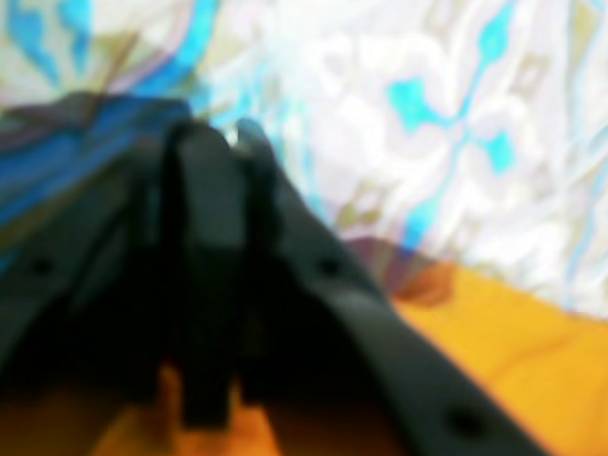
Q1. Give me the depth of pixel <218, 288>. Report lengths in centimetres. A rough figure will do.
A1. 9 cm

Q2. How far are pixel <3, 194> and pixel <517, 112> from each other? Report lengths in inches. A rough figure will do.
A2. 5 in

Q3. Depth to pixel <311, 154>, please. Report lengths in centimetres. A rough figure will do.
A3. 13 cm

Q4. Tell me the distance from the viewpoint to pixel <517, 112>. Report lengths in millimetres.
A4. 175 mm

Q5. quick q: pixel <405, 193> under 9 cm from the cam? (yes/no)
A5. no

